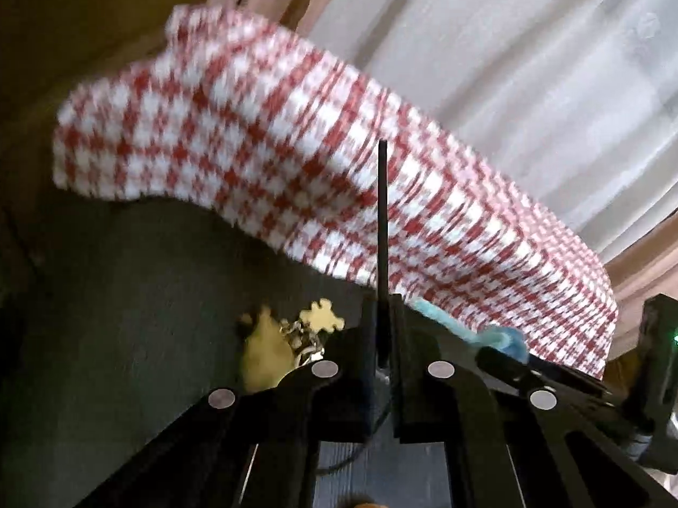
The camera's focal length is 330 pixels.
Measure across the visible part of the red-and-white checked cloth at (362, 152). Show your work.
Physical size ≈ 16.1 cm
Edges: (320, 271), (385, 88)
Size in pixels = √((385 - 320)² + (271 - 88)²) = 194 px
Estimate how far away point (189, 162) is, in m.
0.200
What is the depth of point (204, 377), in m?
0.168
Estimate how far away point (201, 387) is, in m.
0.162
